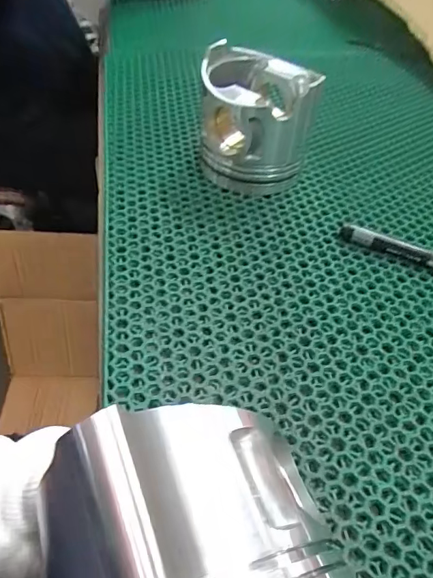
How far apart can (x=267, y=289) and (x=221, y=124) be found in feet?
0.532

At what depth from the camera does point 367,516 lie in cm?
23.8

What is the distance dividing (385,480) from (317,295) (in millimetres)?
152

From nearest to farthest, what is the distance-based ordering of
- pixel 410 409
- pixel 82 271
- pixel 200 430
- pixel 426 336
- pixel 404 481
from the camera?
pixel 200 430, pixel 404 481, pixel 410 409, pixel 426 336, pixel 82 271

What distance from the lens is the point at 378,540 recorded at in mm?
230

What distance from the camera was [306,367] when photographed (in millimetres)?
307

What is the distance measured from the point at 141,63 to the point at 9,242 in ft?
1.529

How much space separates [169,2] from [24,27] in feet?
0.780

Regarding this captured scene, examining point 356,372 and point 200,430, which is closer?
point 200,430

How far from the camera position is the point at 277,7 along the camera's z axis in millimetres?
956

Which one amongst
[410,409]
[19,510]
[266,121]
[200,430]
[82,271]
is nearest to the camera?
[200,430]

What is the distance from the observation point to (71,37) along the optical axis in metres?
0.775

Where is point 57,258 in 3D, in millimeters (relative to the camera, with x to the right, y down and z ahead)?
(-319, -55, 886)

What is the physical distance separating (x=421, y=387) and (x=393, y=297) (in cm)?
8.5

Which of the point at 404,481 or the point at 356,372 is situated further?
the point at 356,372

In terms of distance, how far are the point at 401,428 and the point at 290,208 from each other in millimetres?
232

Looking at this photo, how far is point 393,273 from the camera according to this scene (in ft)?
1.241

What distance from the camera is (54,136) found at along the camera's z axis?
1031 millimetres

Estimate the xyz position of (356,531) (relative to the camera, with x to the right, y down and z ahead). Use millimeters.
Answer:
(80, 139, 233)

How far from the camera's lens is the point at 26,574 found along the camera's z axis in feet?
0.578

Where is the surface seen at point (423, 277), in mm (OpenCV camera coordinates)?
(179, -8, 377)

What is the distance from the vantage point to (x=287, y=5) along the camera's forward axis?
964 millimetres

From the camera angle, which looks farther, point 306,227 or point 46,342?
point 46,342
